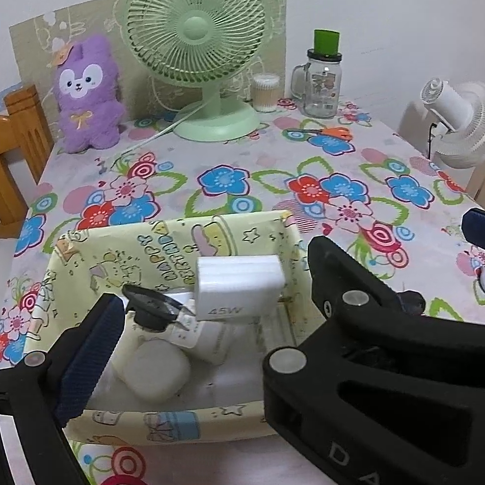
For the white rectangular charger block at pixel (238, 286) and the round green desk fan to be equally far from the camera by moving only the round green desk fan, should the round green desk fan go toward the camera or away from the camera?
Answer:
toward the camera
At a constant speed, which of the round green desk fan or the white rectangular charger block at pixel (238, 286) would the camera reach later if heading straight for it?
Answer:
the round green desk fan
